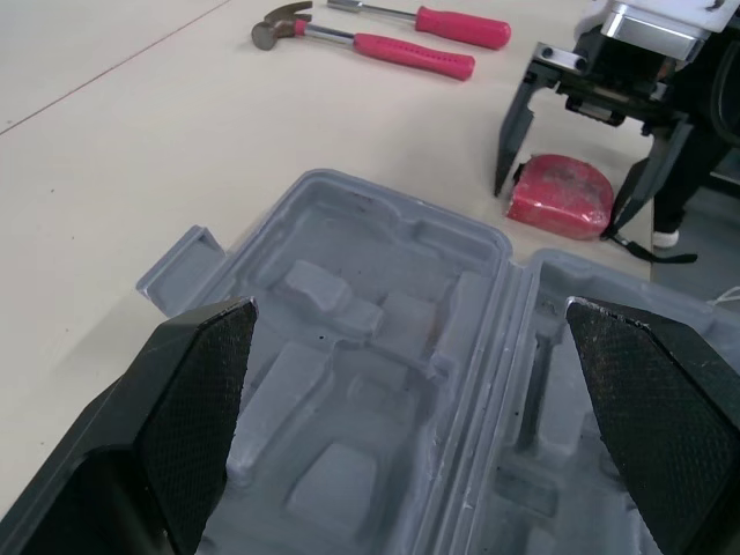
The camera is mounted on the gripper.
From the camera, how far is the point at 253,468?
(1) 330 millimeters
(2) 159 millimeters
(2) 159 millimeters
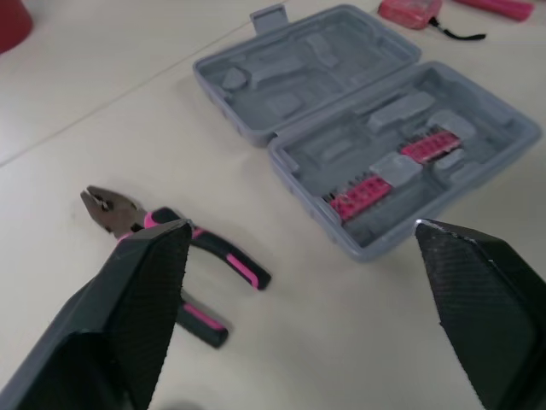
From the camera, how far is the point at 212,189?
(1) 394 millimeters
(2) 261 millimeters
(2) 261 millimeters
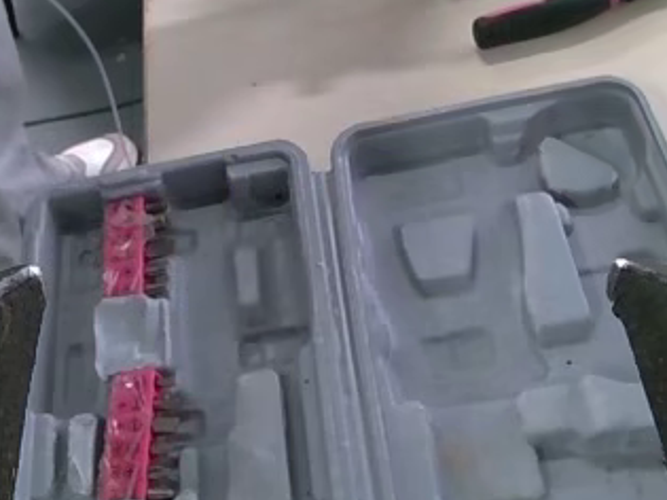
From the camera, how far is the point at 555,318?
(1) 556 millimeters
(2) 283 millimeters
(2) 283 millimeters
